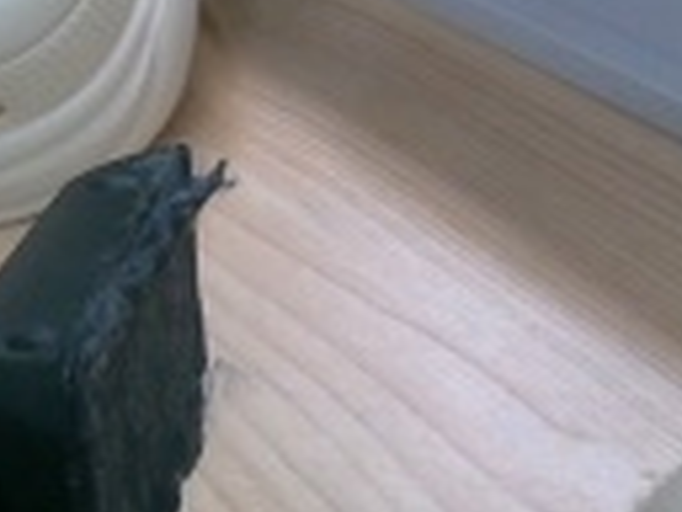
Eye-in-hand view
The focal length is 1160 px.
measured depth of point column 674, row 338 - 22.4cm
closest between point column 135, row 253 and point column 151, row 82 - Point column 135, row 253
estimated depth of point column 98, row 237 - 8.5cm
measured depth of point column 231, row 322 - 25.1cm
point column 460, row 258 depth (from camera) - 24.6cm
